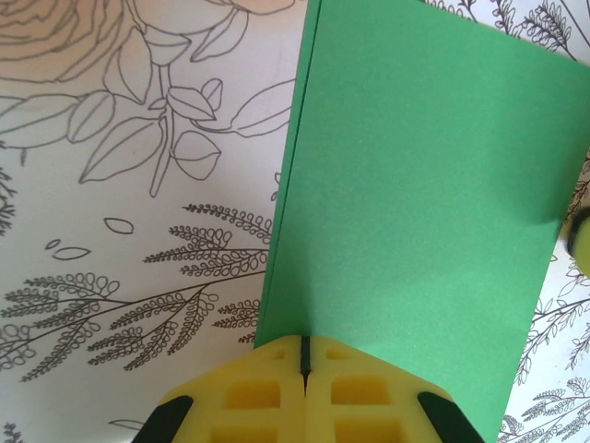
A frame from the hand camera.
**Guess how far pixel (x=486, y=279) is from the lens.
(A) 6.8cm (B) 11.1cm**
(B) 11.1cm

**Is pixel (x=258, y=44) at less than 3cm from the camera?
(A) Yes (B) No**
(B) No

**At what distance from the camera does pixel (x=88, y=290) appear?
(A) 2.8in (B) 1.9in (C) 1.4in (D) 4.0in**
(A) 2.8in

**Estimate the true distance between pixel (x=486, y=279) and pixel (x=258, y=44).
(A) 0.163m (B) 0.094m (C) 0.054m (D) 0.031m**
(B) 0.094m

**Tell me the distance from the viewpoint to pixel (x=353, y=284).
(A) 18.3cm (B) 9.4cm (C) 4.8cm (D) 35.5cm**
(B) 9.4cm

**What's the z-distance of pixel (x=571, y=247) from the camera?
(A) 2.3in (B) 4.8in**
(B) 4.8in

